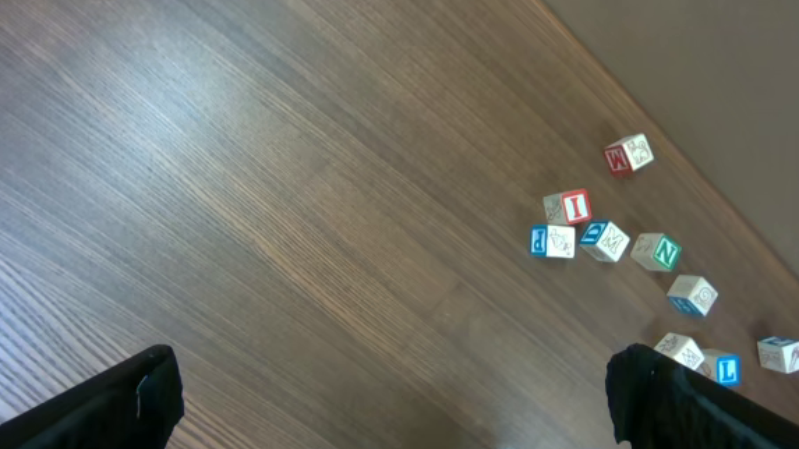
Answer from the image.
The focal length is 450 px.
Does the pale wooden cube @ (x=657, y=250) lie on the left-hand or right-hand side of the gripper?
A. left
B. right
B
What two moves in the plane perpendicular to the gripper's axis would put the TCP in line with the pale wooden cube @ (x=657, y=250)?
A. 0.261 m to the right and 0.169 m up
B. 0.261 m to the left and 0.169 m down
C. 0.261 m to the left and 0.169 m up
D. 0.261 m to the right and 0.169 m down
D
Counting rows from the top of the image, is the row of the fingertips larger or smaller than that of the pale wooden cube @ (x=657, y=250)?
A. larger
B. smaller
A
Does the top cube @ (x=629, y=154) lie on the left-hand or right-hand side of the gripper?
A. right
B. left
A
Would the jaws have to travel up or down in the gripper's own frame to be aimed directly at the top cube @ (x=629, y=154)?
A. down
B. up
A
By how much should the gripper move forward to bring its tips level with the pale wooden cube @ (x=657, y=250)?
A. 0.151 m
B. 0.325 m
B
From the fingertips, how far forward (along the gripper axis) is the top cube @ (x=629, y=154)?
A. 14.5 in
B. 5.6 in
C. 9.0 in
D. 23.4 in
A
